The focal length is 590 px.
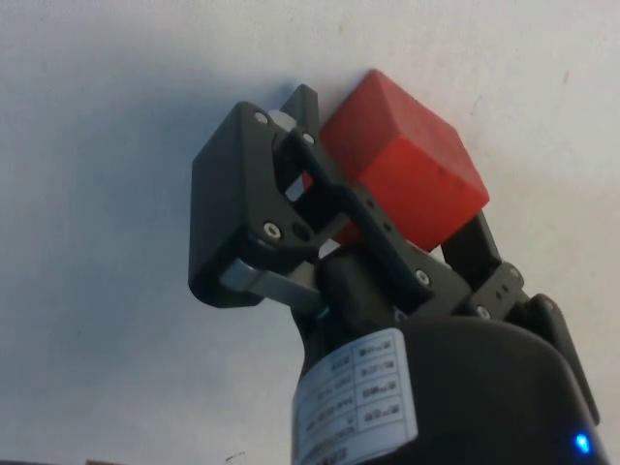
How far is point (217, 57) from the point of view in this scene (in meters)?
0.23

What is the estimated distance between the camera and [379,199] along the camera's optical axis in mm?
209

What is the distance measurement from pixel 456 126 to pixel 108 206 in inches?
6.22

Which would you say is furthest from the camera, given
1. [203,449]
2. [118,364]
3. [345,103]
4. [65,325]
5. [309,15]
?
[203,449]

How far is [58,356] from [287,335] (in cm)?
12.6

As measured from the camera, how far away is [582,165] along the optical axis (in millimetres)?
276

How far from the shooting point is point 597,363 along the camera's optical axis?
0.38 meters

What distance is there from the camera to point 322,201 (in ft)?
0.58

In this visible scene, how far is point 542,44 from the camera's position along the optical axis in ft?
0.77

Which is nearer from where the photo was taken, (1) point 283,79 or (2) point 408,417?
(2) point 408,417

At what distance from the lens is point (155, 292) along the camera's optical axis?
0.30 m

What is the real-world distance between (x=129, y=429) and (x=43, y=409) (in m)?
0.05

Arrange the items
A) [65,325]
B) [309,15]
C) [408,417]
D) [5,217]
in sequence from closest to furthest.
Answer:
[408,417] < [309,15] < [5,217] < [65,325]

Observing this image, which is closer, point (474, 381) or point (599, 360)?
point (474, 381)

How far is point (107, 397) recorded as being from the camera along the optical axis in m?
0.35

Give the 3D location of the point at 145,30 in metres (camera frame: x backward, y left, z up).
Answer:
(-0.217, 0.061, 0.078)

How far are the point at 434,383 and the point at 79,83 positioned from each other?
7.26 inches

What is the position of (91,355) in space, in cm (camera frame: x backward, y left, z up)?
(-32.9, 12.2, -6.2)

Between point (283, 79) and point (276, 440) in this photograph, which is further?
point (276, 440)

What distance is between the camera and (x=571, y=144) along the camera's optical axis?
0.880 feet

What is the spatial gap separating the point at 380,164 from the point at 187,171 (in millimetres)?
98

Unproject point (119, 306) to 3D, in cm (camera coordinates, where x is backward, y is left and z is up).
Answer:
(-30.7, 10.0, -3.3)

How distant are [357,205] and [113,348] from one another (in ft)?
0.70
